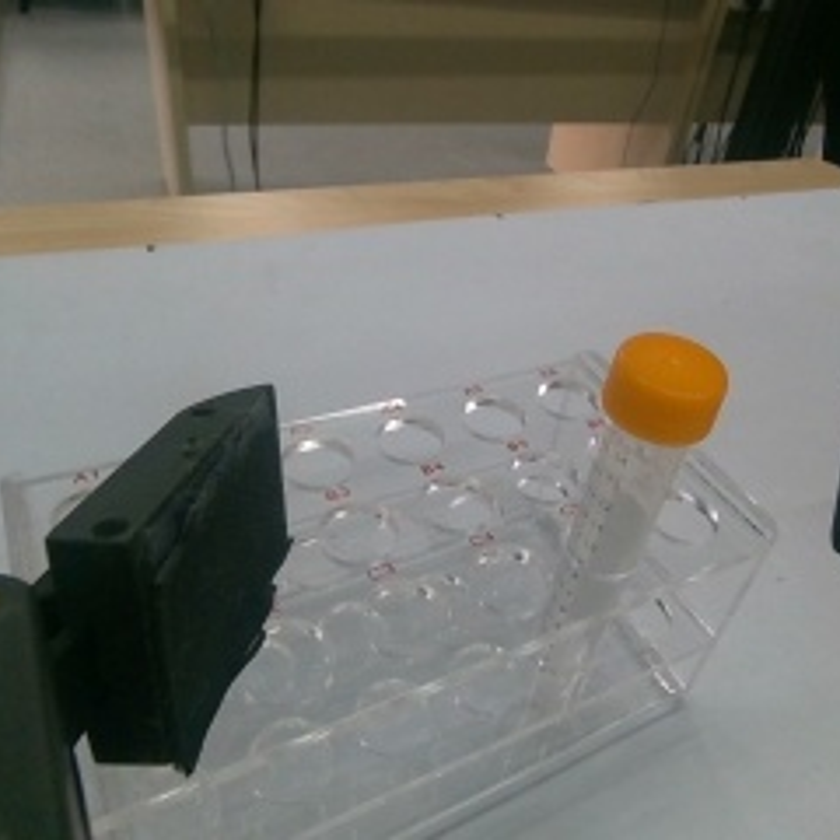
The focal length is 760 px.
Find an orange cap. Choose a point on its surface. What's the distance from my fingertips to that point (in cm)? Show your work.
Where the fingertips would meet: at (550, 433), depth ~ 11.2 cm
Orange cap: at (666, 386), depth ~ 13.1 cm
Ahead = object depth - fingertip depth = 13.1 - 11.2 = 1.9 cm
Right of the fingertips ~ 2.2 cm
Down from the fingertips ~ -0.8 cm
Total distance = sqrt(ahead**2 + right**2 + down**2) = sqrt(1.9**2 + 2.2**2 + (-0.8)**2) = 3.0 cm
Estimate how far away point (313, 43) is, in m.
1.422
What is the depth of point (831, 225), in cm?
52.6
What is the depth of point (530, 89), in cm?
163.0
